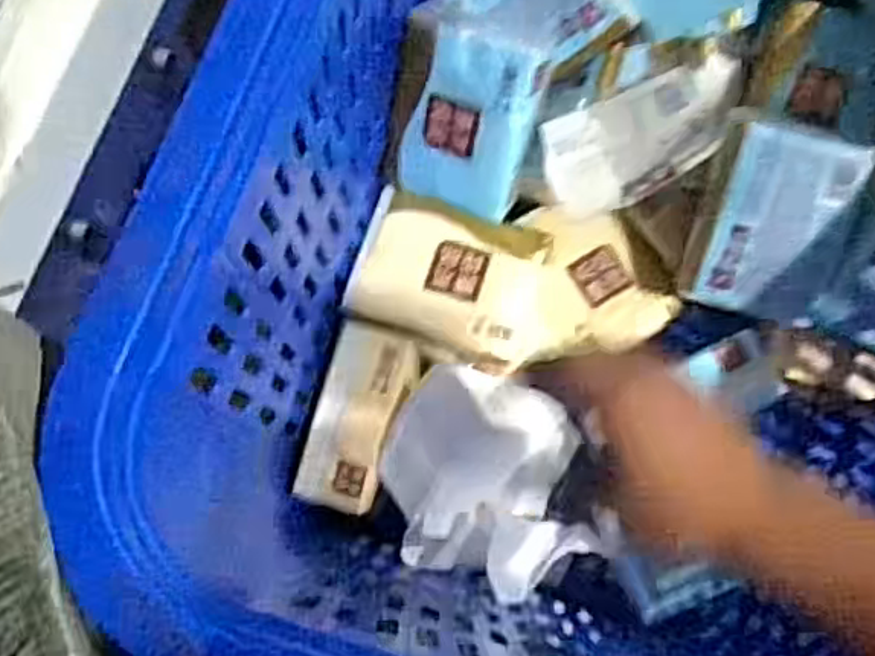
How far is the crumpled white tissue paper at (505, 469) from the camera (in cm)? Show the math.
Endpoints: (502, 378), (502, 603)
True size ≈ 14.8 cm
Apparent size = 603 - 378 = 225 px
Focal length ≈ 920 px
Depth = focal length × true size / apparent size = 920 × 14.8 / 225 = 60.5 cm
